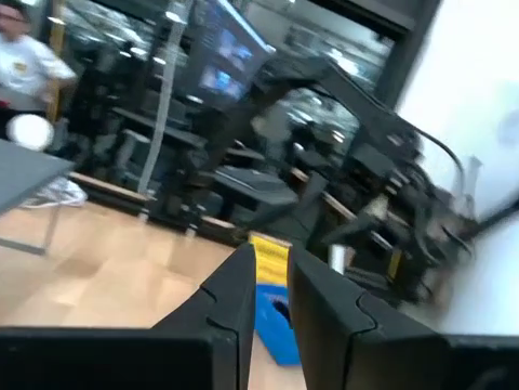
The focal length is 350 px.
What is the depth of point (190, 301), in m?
0.069
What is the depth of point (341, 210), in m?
0.478
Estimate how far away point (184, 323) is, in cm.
6.1
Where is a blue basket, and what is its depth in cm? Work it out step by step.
Pixel: (271, 324)
Edges: (266, 284), (281, 364)
Size in pixels = √((281 - 266)² + (364 - 284)²) = 81 px
Actual size ≈ 11.6 cm
Distance from the camera = focal length × actual size / size in pixels = 350 × 11.6 / 81 = 50.1 cm
